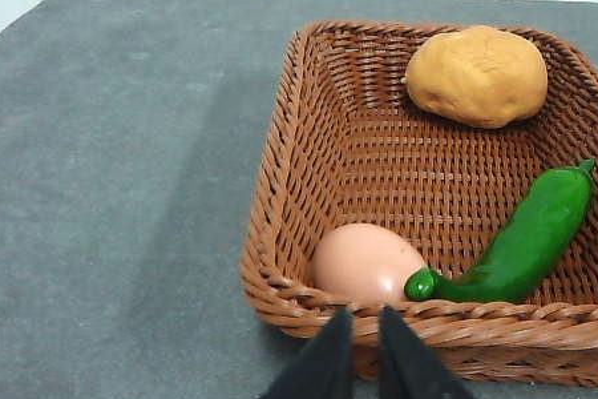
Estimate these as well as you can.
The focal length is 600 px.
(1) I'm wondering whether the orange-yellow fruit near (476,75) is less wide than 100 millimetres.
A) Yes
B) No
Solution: A
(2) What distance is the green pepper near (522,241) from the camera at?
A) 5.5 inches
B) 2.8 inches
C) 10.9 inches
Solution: C
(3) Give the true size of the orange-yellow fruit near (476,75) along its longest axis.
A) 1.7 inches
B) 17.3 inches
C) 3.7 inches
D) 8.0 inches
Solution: C
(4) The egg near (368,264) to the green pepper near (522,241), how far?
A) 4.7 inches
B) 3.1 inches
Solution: B
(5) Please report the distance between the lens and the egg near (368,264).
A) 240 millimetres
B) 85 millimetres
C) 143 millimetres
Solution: A
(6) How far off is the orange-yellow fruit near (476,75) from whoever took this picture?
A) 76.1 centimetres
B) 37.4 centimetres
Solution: B
